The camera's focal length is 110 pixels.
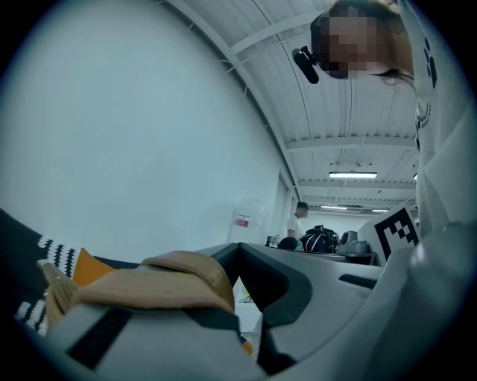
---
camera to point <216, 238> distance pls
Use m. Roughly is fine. Looks like 1.0 m.
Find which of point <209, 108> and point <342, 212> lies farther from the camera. My answer is point <342, 212>.
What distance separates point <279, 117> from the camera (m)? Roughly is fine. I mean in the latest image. 1.7 m or so.
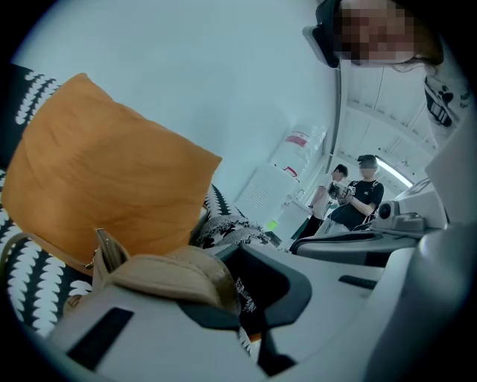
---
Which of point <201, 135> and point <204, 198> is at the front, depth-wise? Point <204, 198> is closer.
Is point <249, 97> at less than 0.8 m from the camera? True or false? True.
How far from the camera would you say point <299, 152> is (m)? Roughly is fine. I'd estimate 0.7 m.
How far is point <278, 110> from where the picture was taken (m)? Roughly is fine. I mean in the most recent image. I'd estimate 0.7 m.
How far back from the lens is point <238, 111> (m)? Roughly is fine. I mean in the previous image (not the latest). I'd say 1.2 m.
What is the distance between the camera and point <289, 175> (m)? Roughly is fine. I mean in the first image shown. Point <289, 175> sits about 3.2 m away.
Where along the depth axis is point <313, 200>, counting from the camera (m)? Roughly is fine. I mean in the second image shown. Point <313, 200> sits about 1.5 m away.
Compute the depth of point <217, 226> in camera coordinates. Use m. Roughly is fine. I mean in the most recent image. Close to 0.3 m.
